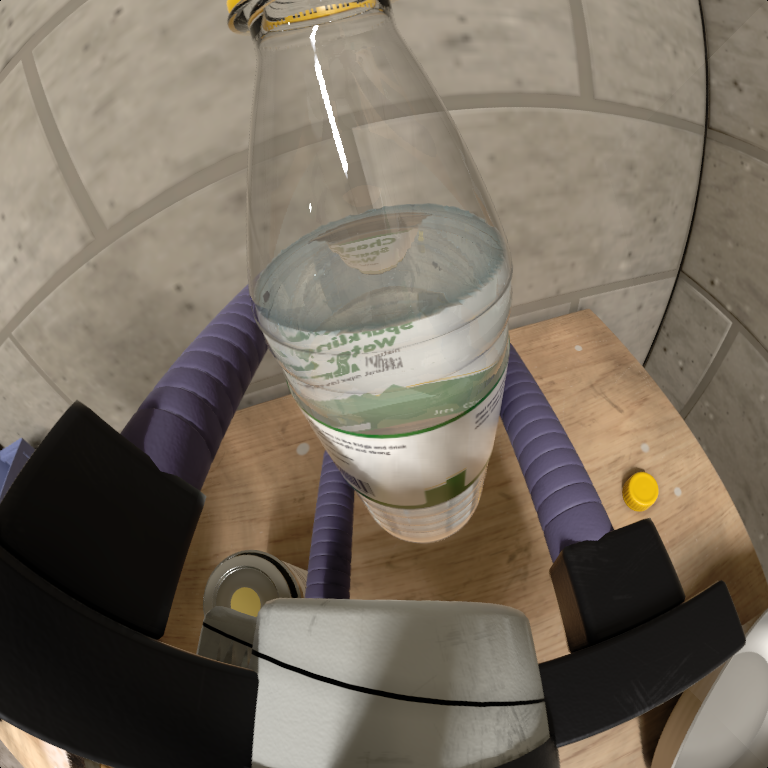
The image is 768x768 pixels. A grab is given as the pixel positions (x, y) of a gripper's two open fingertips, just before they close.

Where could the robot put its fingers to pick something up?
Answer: [[620, 470], [655, 516]]

